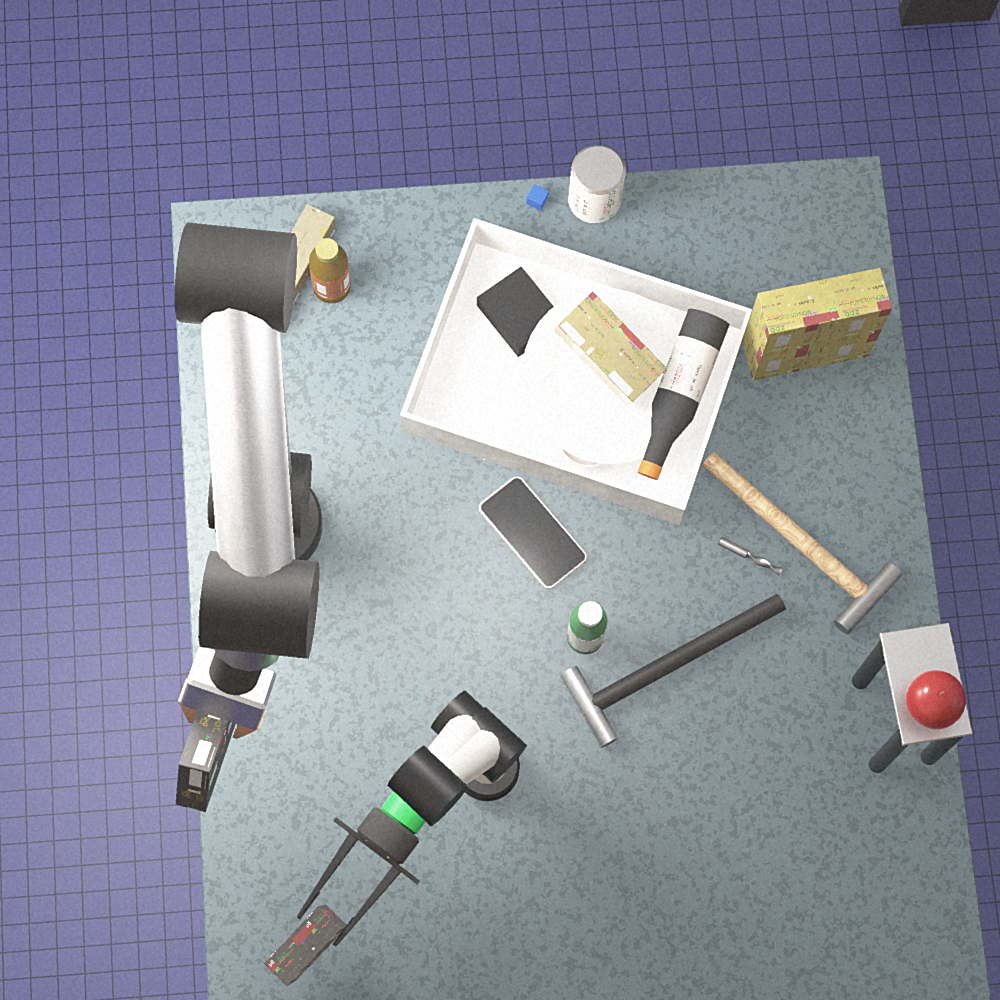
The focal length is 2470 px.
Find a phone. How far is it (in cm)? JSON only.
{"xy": [532, 532], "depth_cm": 334.0}
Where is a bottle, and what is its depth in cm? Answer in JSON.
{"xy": [682, 385], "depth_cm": 329.6}
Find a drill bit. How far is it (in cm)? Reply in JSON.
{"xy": [746, 554], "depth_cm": 333.4}
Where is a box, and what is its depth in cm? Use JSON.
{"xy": [816, 323], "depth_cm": 323.6}
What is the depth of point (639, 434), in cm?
334.7
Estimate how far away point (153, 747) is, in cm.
408.2
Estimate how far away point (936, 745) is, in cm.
317.0
